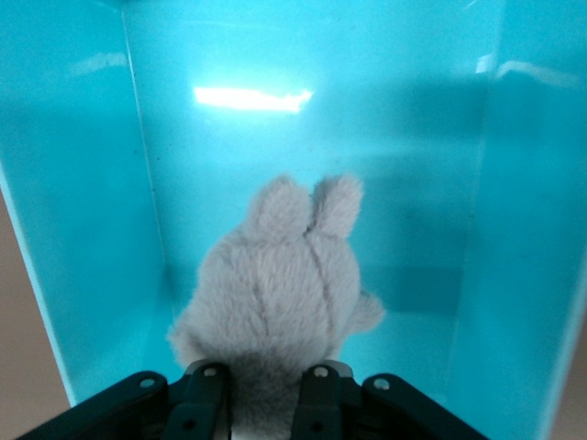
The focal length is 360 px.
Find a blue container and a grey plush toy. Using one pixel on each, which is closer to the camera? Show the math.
Blue container: at (151, 112), depth ≈ 23.3 cm
Grey plush toy: at (273, 309), depth ≈ 12.2 cm
Compare the depths: 12.2 < 23.3
Closer to the camera: grey plush toy
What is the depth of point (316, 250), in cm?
13.1
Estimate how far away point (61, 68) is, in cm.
17.7
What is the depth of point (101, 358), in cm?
21.3
